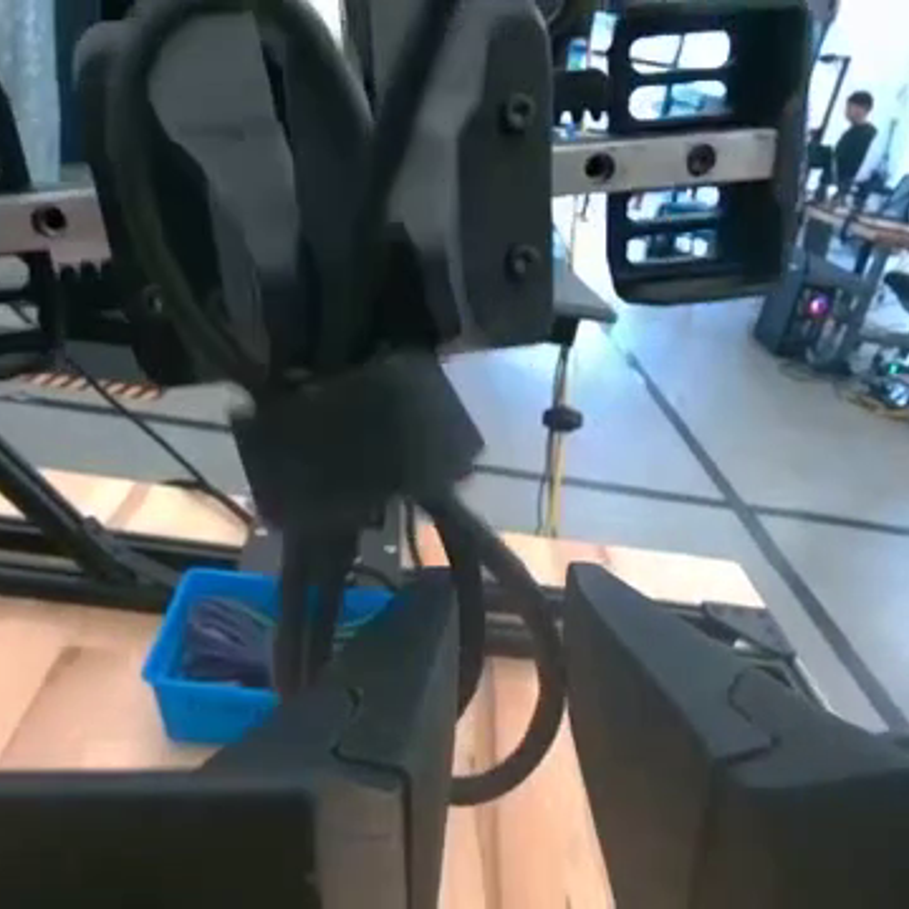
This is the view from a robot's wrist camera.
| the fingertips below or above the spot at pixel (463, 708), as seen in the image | Above. |
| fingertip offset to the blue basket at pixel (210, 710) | Left by 14.3 cm; down by 24.4 cm; forward by 29.4 cm. |
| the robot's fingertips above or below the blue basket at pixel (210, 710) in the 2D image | Above. |
